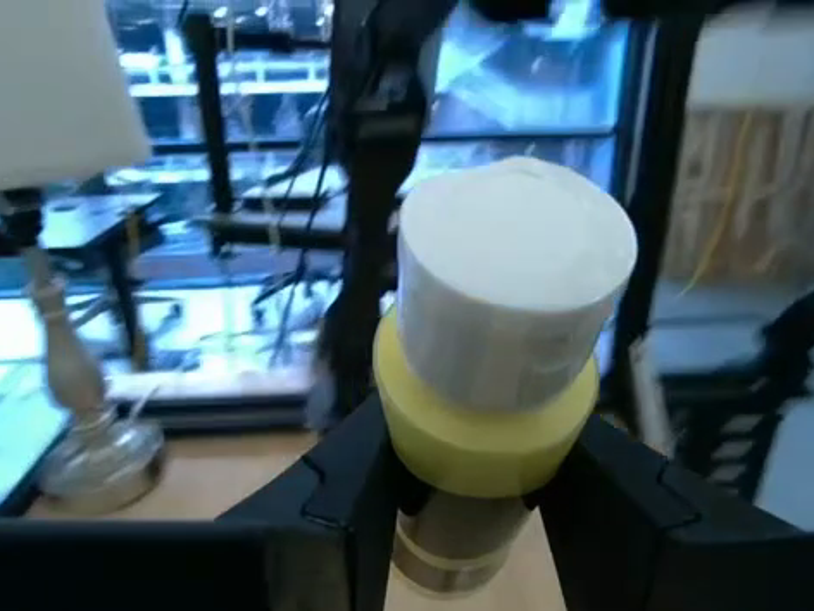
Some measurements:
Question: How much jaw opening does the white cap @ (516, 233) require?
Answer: around 0.024 m

